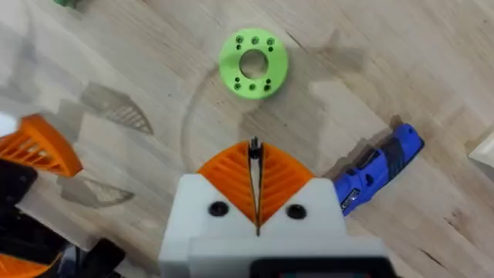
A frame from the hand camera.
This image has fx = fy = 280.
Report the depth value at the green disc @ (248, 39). 348 millimeters
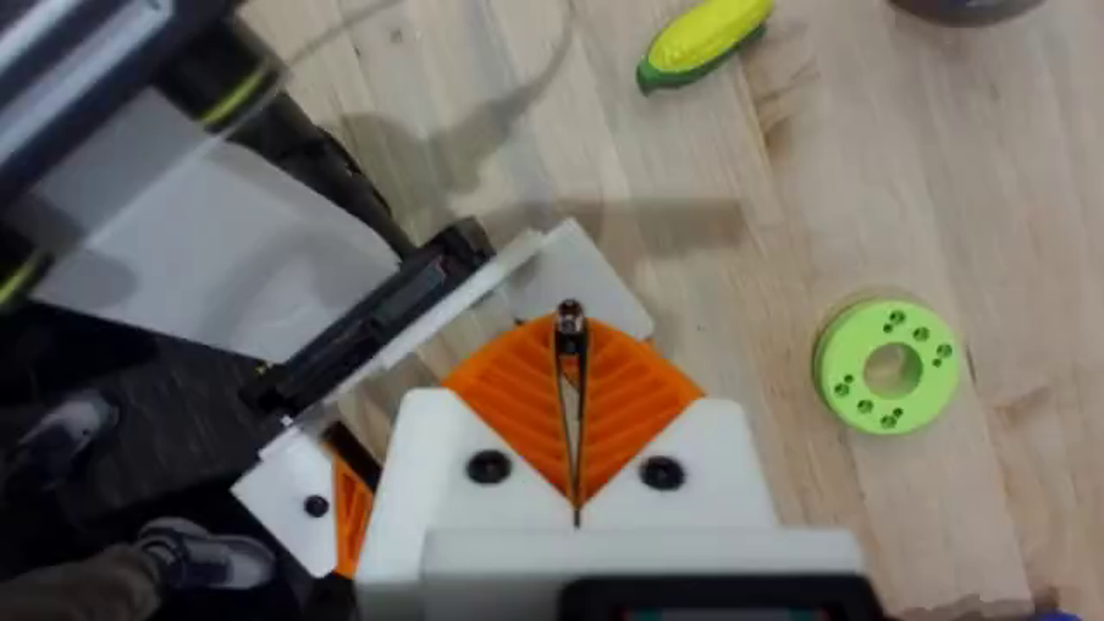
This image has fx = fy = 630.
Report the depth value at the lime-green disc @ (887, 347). 418 millimeters
